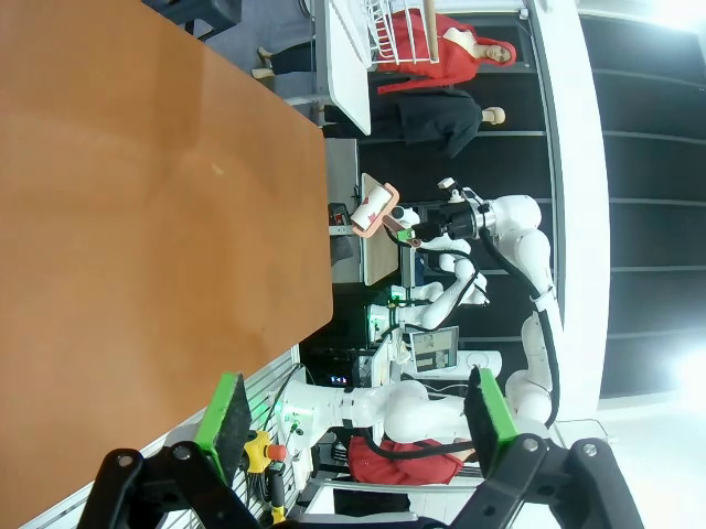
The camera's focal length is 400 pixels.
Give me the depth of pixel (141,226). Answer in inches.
About 17 in.
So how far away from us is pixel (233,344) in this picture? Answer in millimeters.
About 651 mm.
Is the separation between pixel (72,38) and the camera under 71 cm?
Yes.
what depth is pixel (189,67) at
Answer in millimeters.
About 524 mm.
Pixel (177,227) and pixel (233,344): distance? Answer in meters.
About 0.23 m.
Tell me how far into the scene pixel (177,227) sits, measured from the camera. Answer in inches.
About 20 in.
